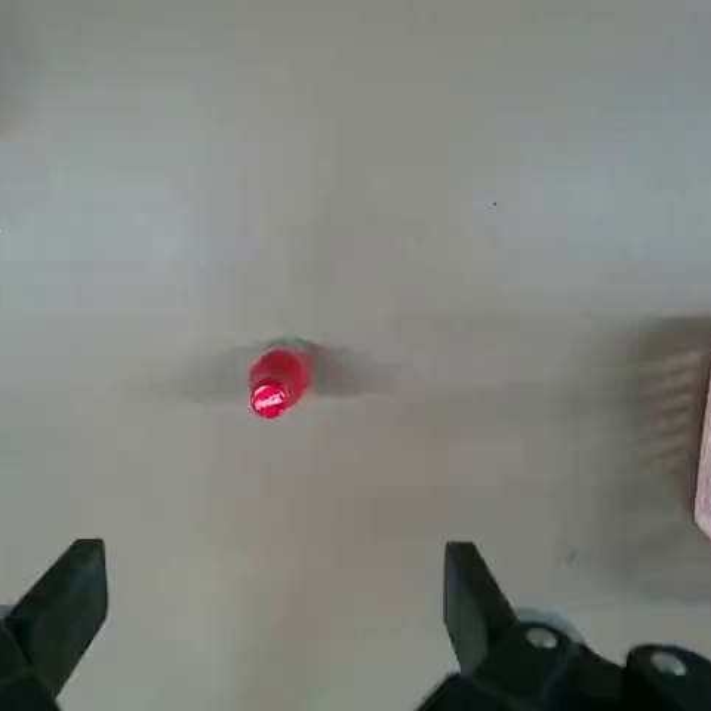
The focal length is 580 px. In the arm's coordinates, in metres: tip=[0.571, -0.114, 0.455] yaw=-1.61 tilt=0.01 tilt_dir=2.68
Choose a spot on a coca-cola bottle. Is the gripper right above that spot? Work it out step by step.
Coca-cola bottle: pixel (274, 382)
Spot straight below the gripper: (310, 353)
Gap right in the picture: about -0.025 m
Gap up in the picture: about -0.004 m
Picture right, in the arm's axes = (cos(yaw), sin(yaw)) = (cos(-1.61), sin(-1.61)) = (-0.039, -0.999)
Picture up, in the arm's axes = (-sin(yaw), cos(yaw)) = (0.999, -0.039)
Move = gap right * picture right + gap up * picture up = -0.025 * (-0.039, -0.999) + (-0.004) * (0.999, -0.039) = (-0.003, 0.025) m
Target = tip + move = (0.571, -0.114) + (-0.003, 0.025) = (0.568, -0.089) m
Length of the move = sqrt((-0.003)^2 + 0.025^2) = 0.025 m
Lined up (within 0.02 m)? 0.025 >= 0.02, so no
